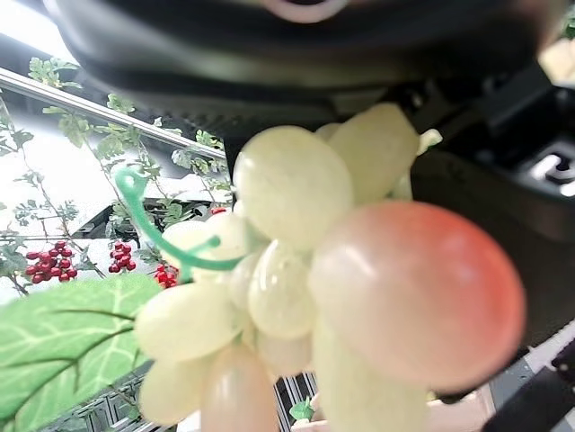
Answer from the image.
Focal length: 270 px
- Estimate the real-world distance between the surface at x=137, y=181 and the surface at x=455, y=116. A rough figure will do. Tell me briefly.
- approx 12 cm
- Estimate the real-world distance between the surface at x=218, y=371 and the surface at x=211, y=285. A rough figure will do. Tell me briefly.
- approx 2 cm
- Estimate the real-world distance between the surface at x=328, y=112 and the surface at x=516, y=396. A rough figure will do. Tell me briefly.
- approx 12 cm
